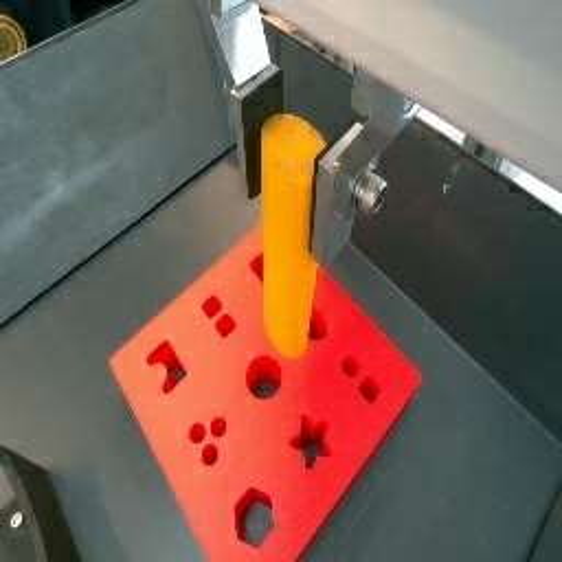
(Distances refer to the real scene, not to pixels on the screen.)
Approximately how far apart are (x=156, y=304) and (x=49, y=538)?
0.703 ft

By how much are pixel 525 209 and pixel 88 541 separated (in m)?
0.475

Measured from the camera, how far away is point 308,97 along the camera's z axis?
18.02 inches

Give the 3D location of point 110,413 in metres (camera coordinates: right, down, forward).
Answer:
(-0.184, 0.112, 0.382)

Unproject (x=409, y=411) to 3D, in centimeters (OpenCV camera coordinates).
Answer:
(14.8, 10.8, 37.4)

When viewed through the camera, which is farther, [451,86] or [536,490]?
[536,490]

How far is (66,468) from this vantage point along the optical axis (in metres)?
0.357

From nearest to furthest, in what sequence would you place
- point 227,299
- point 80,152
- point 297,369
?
point 297,369 < point 227,299 < point 80,152

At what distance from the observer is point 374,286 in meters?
0.447

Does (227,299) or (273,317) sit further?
(227,299)

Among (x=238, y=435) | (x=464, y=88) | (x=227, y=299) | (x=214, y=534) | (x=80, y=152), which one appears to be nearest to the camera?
(x=464, y=88)

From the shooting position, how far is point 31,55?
1.476 ft

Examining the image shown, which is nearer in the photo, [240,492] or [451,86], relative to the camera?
[451,86]

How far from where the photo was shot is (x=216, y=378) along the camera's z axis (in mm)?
345

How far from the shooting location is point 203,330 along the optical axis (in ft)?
1.212

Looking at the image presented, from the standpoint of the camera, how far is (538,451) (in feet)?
1.154

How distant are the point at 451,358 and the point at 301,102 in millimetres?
313

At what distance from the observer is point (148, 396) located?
338 mm

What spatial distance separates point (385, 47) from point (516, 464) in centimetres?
39.9

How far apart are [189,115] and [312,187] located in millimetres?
472

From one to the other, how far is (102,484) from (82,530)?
3.3 cm

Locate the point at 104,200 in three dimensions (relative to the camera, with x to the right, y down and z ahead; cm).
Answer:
(-24.4, -8.6, 48.7)

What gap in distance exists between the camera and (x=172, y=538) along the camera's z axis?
1.072 ft
